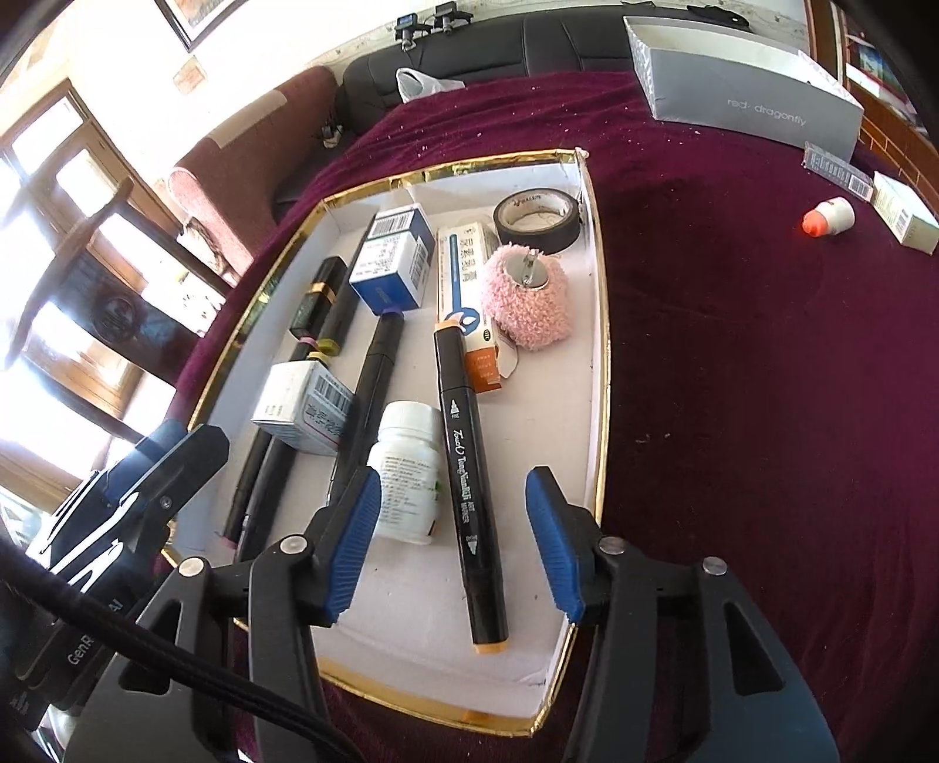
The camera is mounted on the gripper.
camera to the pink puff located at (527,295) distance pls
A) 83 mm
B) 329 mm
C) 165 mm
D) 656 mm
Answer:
C
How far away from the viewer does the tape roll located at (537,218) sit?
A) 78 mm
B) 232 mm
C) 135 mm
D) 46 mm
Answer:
B
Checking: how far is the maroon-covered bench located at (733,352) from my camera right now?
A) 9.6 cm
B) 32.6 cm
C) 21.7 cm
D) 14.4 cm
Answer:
D
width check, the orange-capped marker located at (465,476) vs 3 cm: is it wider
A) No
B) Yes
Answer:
A
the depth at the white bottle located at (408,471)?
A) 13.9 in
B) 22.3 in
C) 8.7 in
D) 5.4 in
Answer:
D
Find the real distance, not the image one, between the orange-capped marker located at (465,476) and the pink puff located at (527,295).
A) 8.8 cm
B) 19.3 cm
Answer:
A
